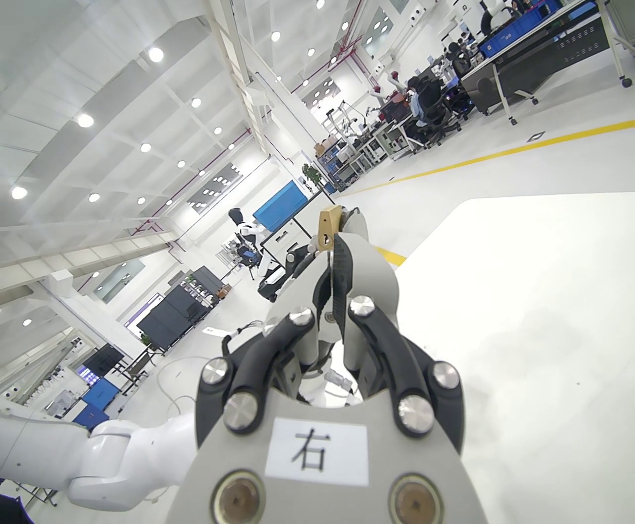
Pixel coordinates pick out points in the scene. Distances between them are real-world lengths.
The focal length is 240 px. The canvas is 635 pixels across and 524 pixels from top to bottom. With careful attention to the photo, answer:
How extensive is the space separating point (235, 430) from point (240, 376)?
0.054 ft

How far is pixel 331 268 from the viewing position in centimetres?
13.3

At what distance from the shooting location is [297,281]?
0.121m

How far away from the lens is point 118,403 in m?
4.675

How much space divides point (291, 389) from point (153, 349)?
7.525 meters

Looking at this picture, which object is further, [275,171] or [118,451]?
[275,171]

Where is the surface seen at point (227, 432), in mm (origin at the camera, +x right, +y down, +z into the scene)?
(-25, 51, 61)

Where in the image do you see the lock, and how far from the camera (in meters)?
(328, 226), 0.175 meters

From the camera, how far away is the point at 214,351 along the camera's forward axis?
12.632ft

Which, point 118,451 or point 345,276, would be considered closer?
point 345,276

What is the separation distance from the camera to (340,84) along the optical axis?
662.7 centimetres

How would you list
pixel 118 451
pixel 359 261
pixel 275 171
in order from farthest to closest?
pixel 275 171 → pixel 118 451 → pixel 359 261

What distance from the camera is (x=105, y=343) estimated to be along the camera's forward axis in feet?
16.631

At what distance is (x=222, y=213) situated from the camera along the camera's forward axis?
6.766 metres

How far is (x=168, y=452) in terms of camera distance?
0.336 m

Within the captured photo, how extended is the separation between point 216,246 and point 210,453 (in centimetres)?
740.8

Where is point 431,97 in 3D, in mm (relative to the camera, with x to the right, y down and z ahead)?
(1897, -2525, 3879)

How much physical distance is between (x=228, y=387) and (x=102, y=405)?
7.046m

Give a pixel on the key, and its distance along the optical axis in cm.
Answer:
(331, 263), 13.6 cm
